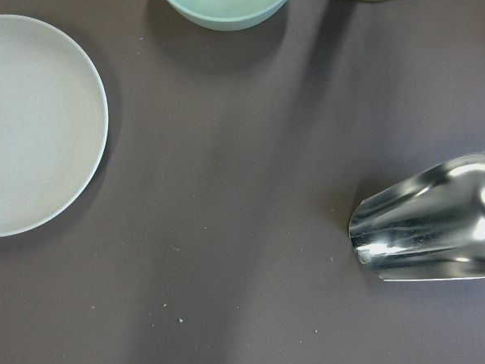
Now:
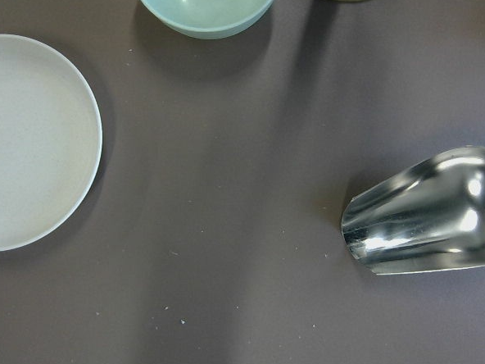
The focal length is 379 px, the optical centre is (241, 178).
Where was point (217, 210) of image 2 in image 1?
[222, 206]
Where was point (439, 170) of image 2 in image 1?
[451, 176]
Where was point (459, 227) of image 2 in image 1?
[470, 236]
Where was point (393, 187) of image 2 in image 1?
[403, 192]
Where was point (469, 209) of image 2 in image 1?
[481, 218]
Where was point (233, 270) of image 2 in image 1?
[235, 269]
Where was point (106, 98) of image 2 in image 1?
[114, 86]
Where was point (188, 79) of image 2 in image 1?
[199, 71]
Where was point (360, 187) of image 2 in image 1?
[369, 190]
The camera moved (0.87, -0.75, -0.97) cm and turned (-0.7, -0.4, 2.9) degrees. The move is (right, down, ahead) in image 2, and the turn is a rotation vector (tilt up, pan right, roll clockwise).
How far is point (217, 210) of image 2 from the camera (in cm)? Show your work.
In image 1: (222, 206)
Lens distortion: small
Without the rotation = (222, 206) rotated by (0.7, 0.4, -2.9) degrees = (226, 202)
Shift in x = 226 - 217 = 9 px, too small to triangulate
Depth by eye: about 35.5 cm
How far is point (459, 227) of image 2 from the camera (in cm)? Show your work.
In image 1: (470, 236)
Lens distortion: small
Without the rotation = (470, 236) rotated by (0.7, 0.4, -2.9) degrees = (476, 220)
Shift in x = 476 - 459 = 17 px
Pixels from centre = 476 - 241 = 235 px
Depth = (focal length * move right - pixels from centre * move ahead) / shift = (379 * 0.87 - 235 * (-0.97)) / 17 = (329.73 - (-227.95)) / 17 = 557.68 / 17 = 32.8 cm
